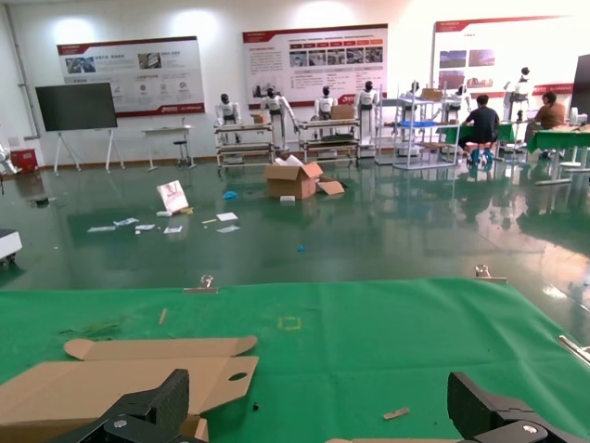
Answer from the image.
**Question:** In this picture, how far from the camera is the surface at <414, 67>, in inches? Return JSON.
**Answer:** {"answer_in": 247.8}

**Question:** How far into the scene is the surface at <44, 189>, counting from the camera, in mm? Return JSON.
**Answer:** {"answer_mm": 5376}

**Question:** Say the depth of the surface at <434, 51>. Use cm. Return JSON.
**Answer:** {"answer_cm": 603.0}

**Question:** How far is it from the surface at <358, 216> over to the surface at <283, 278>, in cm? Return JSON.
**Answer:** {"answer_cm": 156.1}

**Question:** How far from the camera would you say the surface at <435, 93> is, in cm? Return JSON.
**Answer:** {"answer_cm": 590.1}

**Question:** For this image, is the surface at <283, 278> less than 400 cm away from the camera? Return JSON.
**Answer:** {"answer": true}

